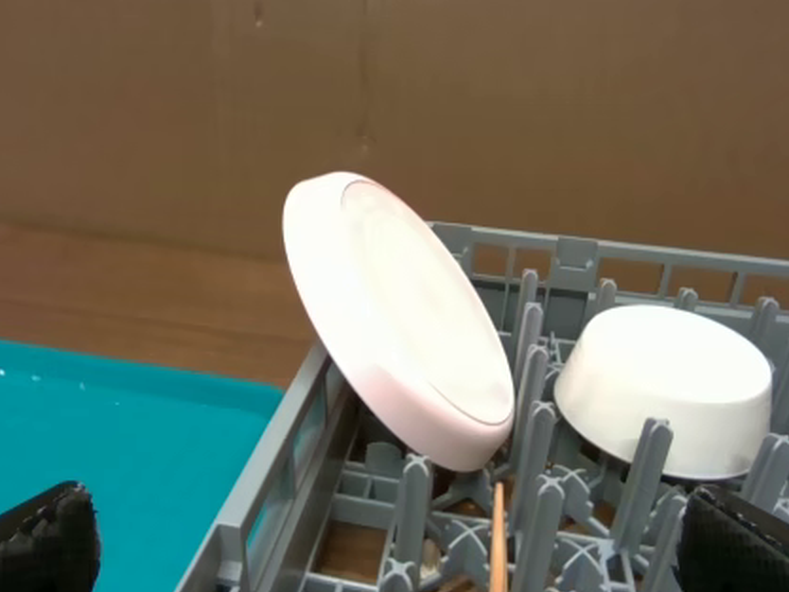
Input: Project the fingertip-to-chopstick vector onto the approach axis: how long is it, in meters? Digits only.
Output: 0.119
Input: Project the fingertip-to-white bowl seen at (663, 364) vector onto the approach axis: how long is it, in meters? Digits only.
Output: 0.197
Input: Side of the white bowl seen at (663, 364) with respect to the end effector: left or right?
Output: right
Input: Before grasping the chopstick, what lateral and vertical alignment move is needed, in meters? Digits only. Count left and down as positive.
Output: [-0.048, 0.153]
